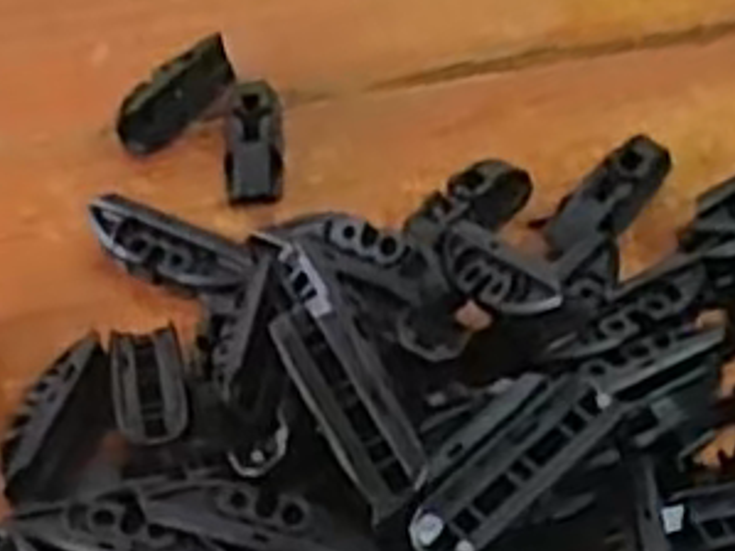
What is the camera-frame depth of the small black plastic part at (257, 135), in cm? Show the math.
Opposite edges: (254, 80), (253, 204)
Real size across the line of sight: about 4.8 cm
Apparent size = sqrt((254 - 253)^2 + (204 - 80)^2) = 124 px
Focal length: about 1440 px
Distance = focal length * real size / apparent size = 1440 * 4.8 / 124 = 55.7 cm
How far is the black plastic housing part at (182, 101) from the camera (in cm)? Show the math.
Opposite edges: (119, 143), (227, 52)
Real size across the line of sight: about 5.6 cm
Apparent size = sqrt((227 - 119)^2 + (143 - 52)^2) = 141 px
Distance = focal length * real size / apparent size = 1440 * 5.6 / 141 = 57.2 cm
